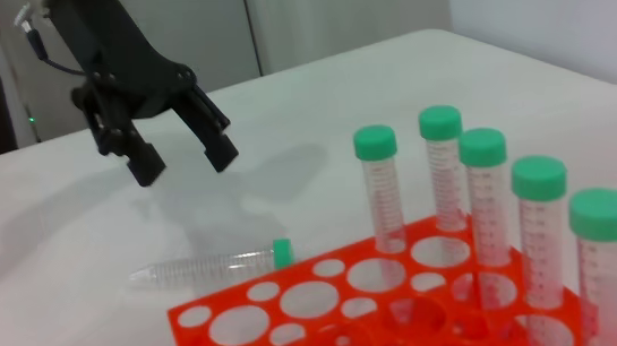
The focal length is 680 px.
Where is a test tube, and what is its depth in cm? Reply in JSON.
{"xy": [376, 148], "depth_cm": 34.8}
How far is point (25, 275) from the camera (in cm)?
53.1
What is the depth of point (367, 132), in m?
0.358
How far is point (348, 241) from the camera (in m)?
0.501
